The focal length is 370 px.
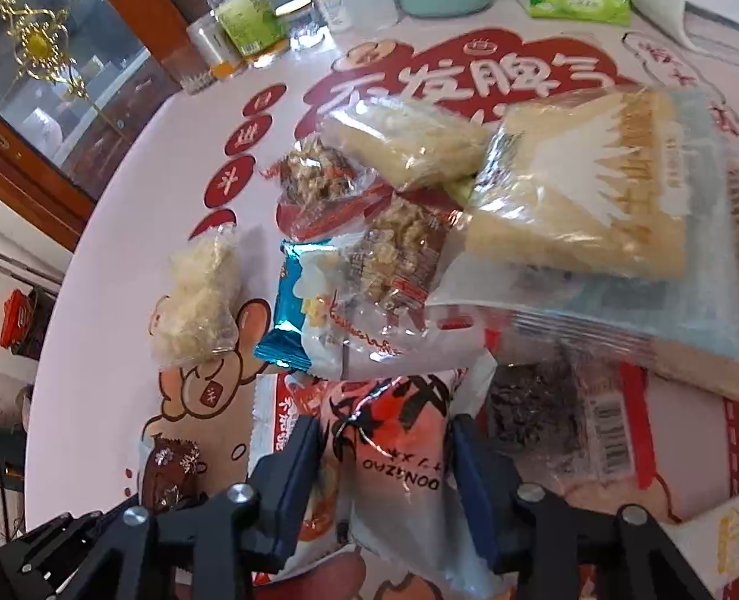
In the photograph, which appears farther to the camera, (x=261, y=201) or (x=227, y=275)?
(x=261, y=201)

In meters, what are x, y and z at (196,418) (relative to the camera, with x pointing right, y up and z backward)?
(-0.107, -0.070, -0.196)

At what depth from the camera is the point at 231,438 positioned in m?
0.183

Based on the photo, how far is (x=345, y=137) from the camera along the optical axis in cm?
20.0

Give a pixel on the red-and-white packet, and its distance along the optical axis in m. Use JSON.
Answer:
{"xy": [395, 450], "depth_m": 0.093}

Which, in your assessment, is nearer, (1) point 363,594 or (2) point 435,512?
(2) point 435,512

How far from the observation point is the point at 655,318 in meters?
0.089

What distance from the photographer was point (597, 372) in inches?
5.45

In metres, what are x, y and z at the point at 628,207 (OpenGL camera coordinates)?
(0.087, 0.034, -0.098)

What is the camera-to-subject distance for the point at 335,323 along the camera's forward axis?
0.177 m

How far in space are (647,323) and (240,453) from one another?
0.645ft

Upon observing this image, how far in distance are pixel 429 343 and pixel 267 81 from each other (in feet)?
1.282

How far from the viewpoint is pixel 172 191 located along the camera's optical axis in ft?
1.072

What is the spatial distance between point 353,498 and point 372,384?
0.119ft

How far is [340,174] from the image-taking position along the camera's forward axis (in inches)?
8.42

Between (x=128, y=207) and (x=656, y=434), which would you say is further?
(x=128, y=207)

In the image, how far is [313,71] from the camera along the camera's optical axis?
348 millimetres
